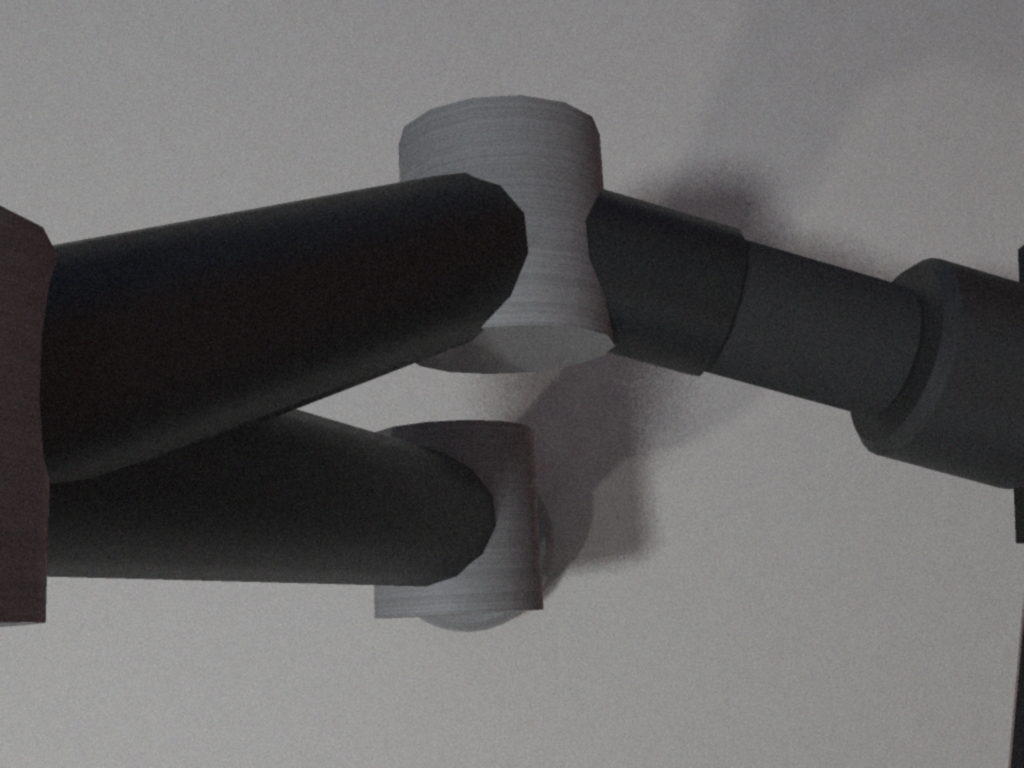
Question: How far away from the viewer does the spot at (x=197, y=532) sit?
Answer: 258 mm, roughly.

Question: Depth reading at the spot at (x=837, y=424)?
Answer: Somewhere near 599 mm.

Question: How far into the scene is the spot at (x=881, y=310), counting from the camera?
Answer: About 356 mm from the camera.

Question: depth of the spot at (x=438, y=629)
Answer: Estimated at 578 mm.

